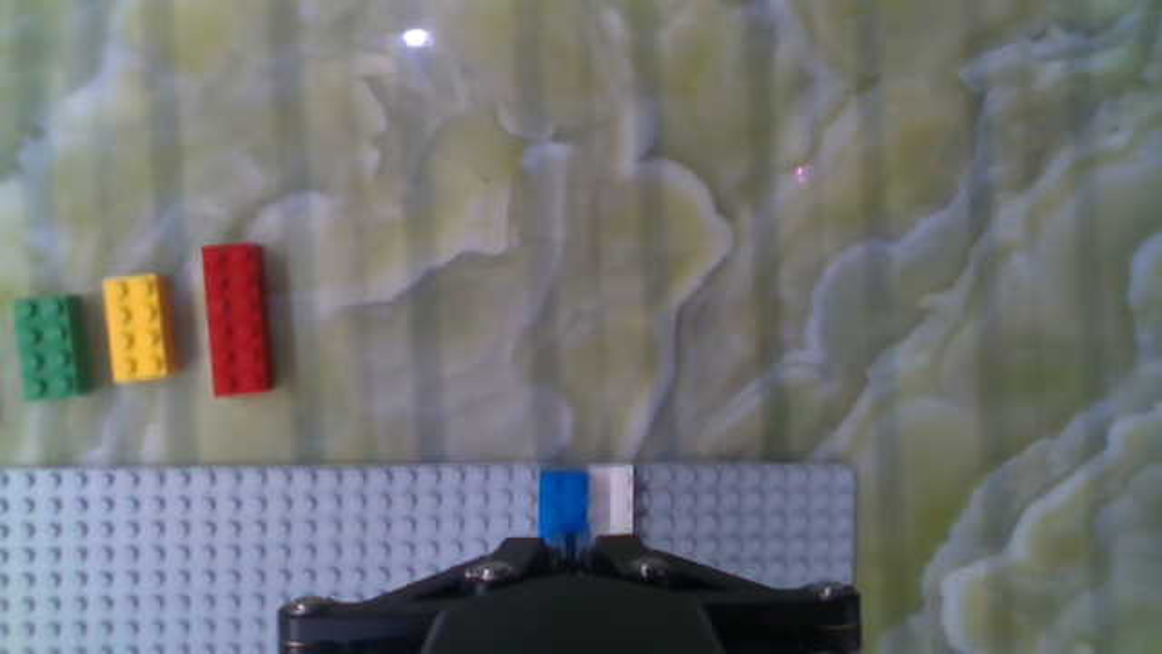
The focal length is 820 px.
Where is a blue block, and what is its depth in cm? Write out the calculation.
Location: (563, 482)
Edges: (540, 505), (587, 505)
Size in the image = 587 - 540 = 47 px
Physical size ≈ 1.6 cm
Distance = focal length × physical size / size in the image = 820 × 1.6 / 47 = 27.9 cm
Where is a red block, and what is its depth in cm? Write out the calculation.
Location: (231, 262)
Edges: (232, 246), (243, 392)
Size in the image = √((243 - 232)² + (392 - 246)²) = 146 px
Physical size ≈ 4.6 cm
Distance = focal length × physical size / size in the image = 820 × 4.6 / 146 = 25.8 cm
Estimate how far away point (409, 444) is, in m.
0.276
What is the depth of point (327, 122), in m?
0.273
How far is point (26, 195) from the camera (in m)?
0.264
